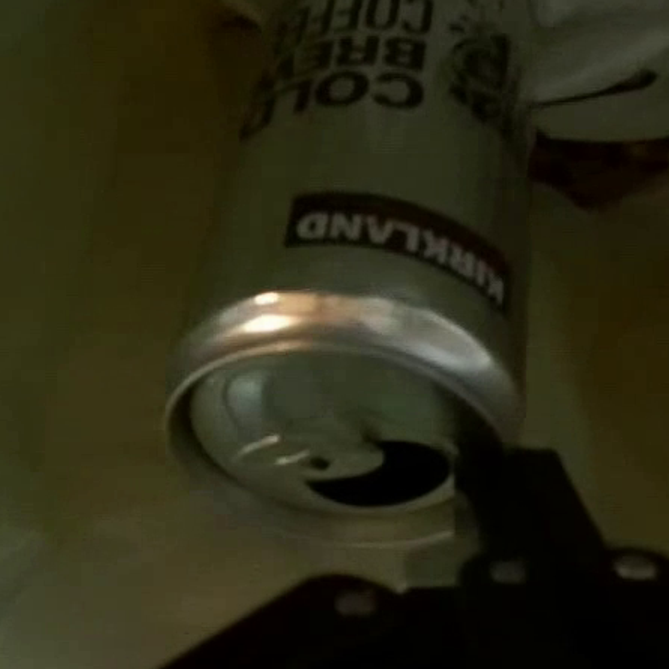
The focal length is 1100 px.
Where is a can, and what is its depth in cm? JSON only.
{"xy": [346, 372], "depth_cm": 16.0}
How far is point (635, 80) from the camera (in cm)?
27.7
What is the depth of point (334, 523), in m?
0.188
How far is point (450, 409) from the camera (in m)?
0.163
